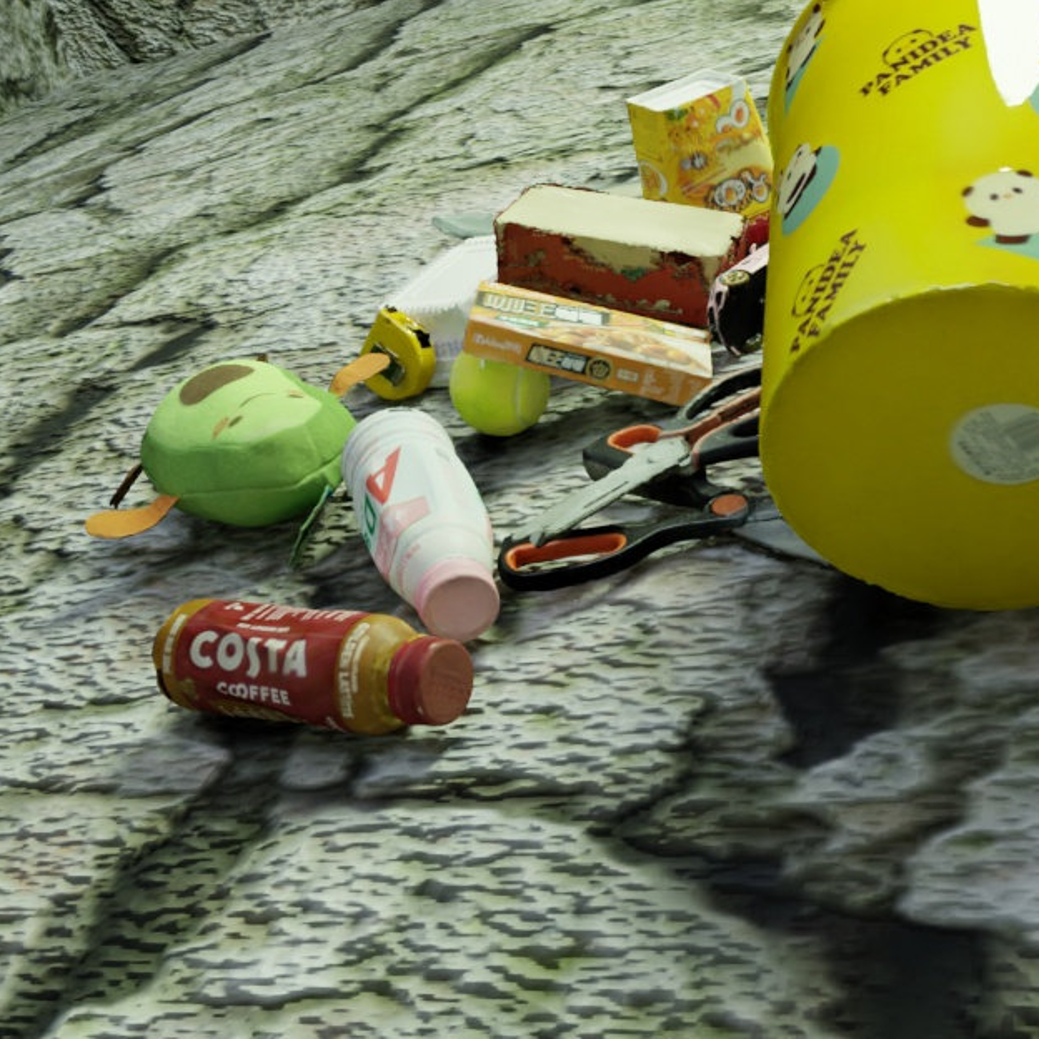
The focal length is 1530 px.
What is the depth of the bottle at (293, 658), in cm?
74.1
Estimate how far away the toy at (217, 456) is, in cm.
99.3
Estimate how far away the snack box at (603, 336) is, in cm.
96.2
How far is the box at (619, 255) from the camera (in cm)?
106.2
